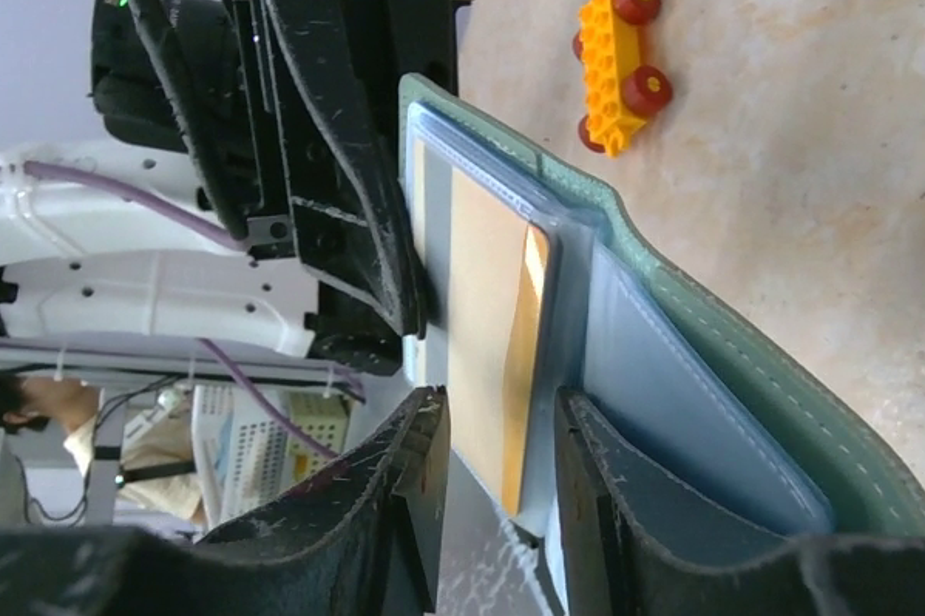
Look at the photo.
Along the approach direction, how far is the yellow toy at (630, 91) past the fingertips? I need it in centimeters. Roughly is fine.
26
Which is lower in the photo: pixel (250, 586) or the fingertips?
pixel (250, 586)
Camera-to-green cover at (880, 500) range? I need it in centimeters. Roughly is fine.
9
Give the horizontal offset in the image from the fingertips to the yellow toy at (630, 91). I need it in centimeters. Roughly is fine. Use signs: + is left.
-7
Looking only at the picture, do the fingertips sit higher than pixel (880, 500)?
yes
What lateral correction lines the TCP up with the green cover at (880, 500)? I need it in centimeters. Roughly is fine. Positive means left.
-5
